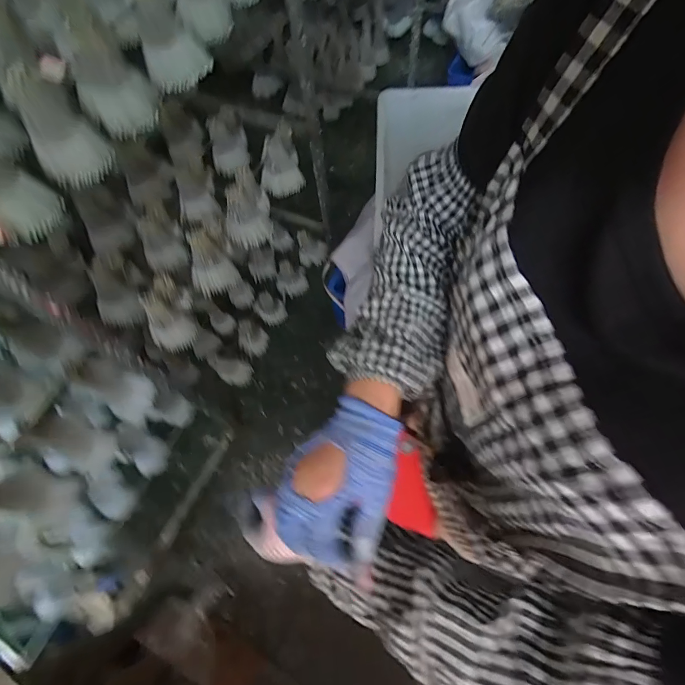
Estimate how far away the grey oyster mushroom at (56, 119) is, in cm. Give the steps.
Endpoints: (6, 69), (97, 182)
Actual size ≈ 21.0 cm
Apparent size = √((97 - 6)² + (182 - 69)²) = 145 px
Focal length ≈ 380 px
Distance = focal length · actual size / apparent size = 380 · 21.0 / 145 = 55.0 cm
